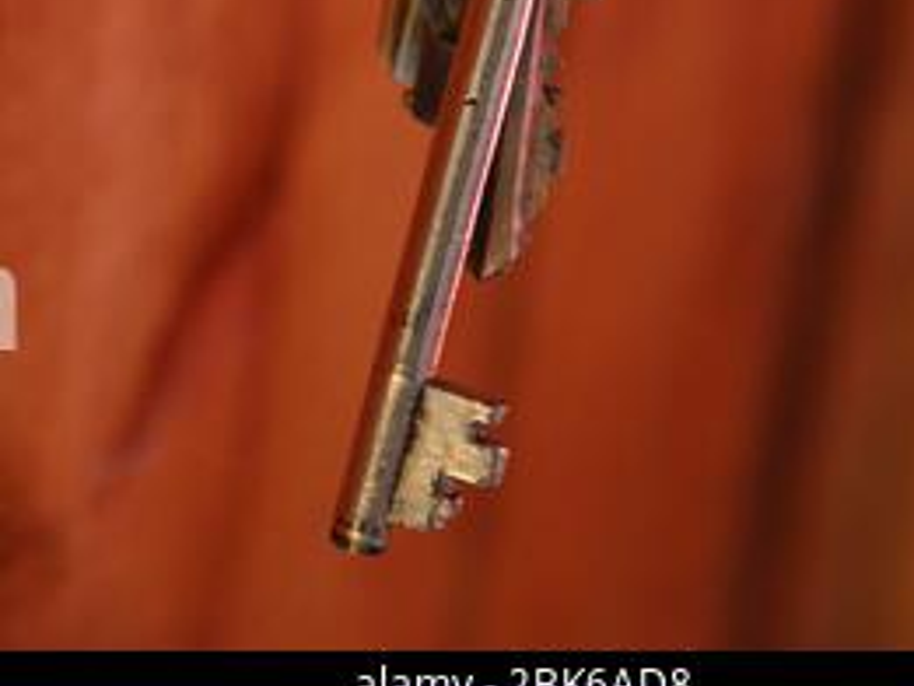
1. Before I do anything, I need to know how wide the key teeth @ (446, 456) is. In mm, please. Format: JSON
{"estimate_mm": 9}
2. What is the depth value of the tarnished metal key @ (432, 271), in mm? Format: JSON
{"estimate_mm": 352}
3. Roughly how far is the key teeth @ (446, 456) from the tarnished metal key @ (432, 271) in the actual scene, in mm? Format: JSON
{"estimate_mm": 17}
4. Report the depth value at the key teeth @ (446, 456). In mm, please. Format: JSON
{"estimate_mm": 352}
